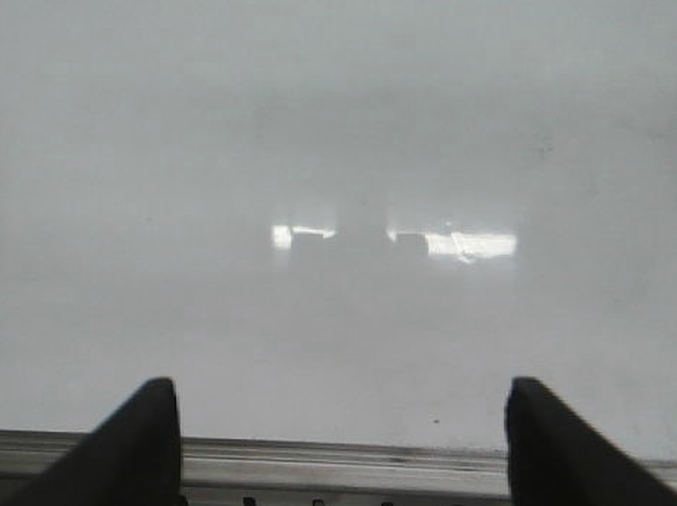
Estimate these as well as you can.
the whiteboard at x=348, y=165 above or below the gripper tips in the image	Above.
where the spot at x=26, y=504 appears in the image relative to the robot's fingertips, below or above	Below.
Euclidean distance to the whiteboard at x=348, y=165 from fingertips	18.5 cm.
